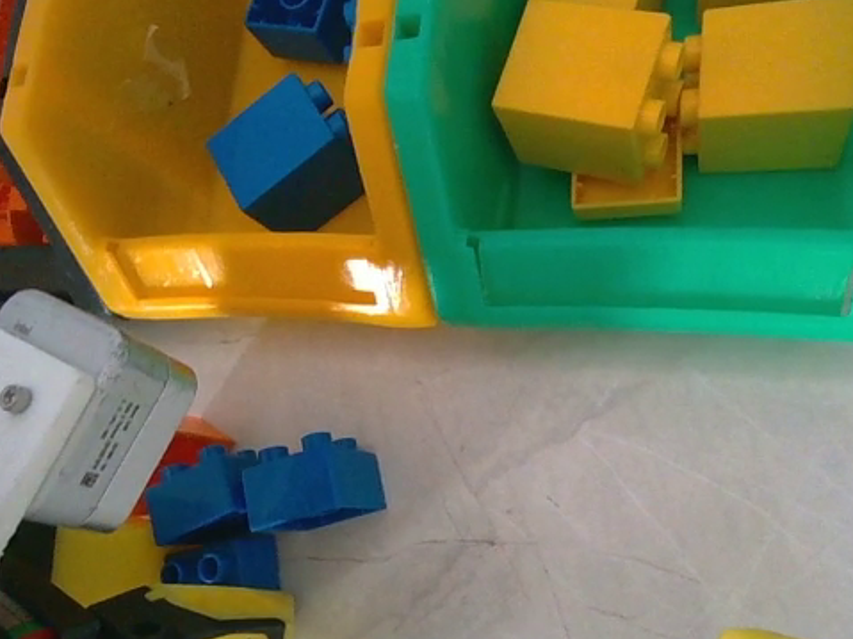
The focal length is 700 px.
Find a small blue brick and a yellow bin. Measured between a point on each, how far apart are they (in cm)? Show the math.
Small blue brick: pixel (196, 504), depth ≈ 21.9 cm
Yellow bin: pixel (134, 68), depth ≈ 22.7 cm
Difference across the image ≈ 14.4 cm
Depth difference = 22.7 - 21.9 = 0.8 cm
Straight-line distance = √(difference across the image² + depth difference²) = √(14.4² + 0.8²) = 14.4 cm
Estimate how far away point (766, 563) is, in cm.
19.2
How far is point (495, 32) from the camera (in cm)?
19.3
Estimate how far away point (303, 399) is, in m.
0.248
